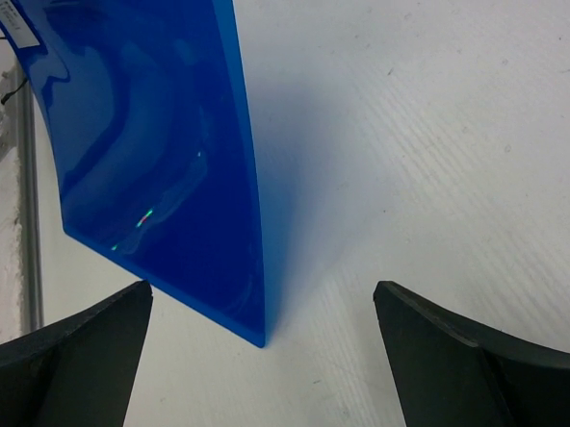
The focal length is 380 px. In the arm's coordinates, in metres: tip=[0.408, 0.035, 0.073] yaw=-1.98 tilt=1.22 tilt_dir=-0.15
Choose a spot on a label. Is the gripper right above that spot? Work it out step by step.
Label: pixel (12, 21)
Going straight down, the gripper lands at: (348, 309)
Error right in the image: about -0.223 m
Error up in the image: about 0.238 m
Image right, in the arm's axes = (cos(yaw), sin(yaw)) = (cos(-1.98), sin(-1.98)) = (-0.398, -0.917)
Image up, in the arm's axes = (-sin(yaw), cos(yaw)) = (0.917, -0.398)
Move = error right * image right + error up * image up = -0.223 * (-0.398, -0.917) + 0.238 * (0.917, -0.398) = (0.307, 0.110) m
Goal = tip + move = (0.408, 0.035) + (0.307, 0.110) = (0.715, 0.145) m
Distance to move = sqrt(0.307^2 + 0.110^2) = 0.326 m
Lined up (within 0.02 m)? 0.326 >= 0.02, so no
